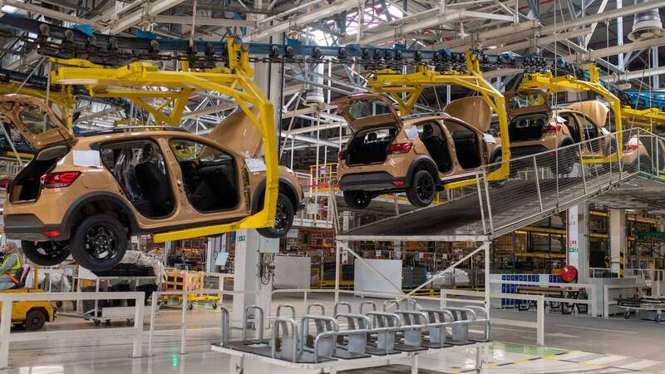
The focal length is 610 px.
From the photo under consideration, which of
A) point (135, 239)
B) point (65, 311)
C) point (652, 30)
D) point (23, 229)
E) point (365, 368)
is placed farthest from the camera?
point (135, 239)

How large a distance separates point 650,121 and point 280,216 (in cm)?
1034

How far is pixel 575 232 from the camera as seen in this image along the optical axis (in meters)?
18.7

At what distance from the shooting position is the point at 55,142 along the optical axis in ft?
21.7

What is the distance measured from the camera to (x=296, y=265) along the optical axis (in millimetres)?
19453

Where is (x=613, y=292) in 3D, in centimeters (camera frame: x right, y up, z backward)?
(770, -289, -1688)

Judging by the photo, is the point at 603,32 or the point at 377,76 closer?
the point at 377,76

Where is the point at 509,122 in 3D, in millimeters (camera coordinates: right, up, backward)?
(3565, 1300, -12406)

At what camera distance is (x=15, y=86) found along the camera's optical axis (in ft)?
36.4

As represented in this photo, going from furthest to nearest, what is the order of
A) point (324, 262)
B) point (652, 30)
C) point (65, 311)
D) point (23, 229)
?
point (324, 262), point (65, 311), point (652, 30), point (23, 229)

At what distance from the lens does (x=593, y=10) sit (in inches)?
746

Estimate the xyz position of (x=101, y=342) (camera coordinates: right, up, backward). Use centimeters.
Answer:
(-378, -255, -1006)

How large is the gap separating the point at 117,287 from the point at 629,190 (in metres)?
11.1

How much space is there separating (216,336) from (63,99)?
538 cm

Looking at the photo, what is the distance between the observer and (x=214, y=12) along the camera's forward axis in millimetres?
13641

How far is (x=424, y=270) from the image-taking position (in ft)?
73.8

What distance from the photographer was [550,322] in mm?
15219

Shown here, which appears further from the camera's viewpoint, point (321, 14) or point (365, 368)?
point (321, 14)

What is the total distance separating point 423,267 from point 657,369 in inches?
638

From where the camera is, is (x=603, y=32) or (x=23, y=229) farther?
(x=603, y=32)

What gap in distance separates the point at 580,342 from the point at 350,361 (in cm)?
770

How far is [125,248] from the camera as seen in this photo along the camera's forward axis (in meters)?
6.54

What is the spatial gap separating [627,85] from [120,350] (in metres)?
13.4
